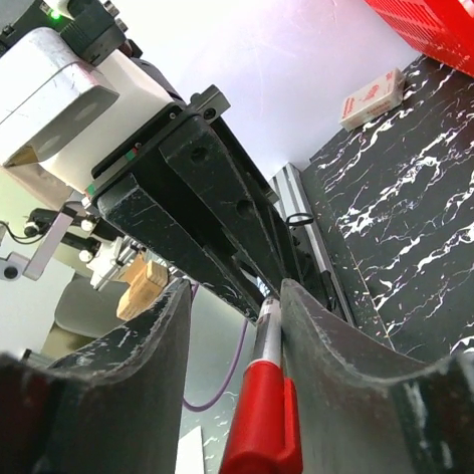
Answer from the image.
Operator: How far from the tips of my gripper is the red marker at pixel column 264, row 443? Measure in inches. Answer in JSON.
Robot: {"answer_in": 2.8}
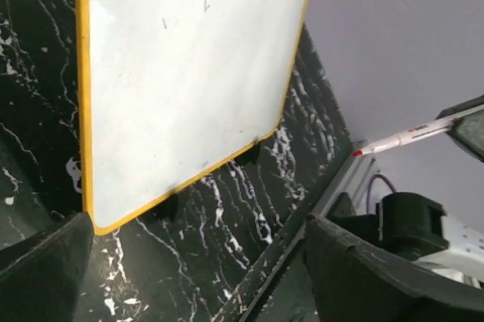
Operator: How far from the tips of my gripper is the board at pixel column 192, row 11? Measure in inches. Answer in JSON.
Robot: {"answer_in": 7.1}
